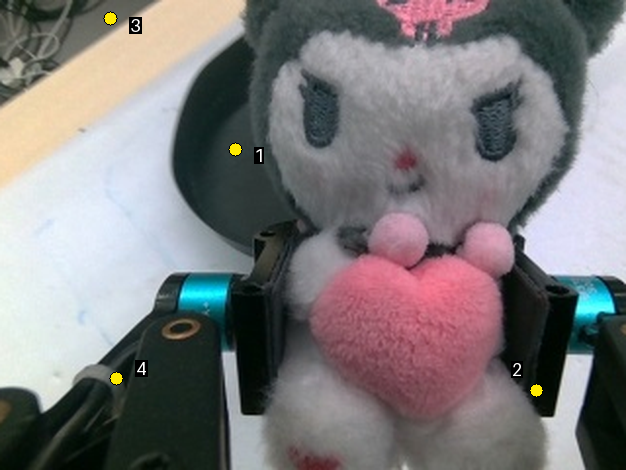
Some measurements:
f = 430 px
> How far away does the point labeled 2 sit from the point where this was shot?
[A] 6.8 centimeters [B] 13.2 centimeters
A
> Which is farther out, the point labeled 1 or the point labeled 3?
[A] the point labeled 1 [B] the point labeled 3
B
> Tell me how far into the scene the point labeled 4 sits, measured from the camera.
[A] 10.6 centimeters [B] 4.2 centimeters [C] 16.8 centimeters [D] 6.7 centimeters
D
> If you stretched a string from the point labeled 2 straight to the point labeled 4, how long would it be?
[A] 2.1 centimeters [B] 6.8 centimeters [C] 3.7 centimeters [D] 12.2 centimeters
B
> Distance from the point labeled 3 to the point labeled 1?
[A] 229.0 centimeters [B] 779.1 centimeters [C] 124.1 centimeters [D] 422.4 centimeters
C
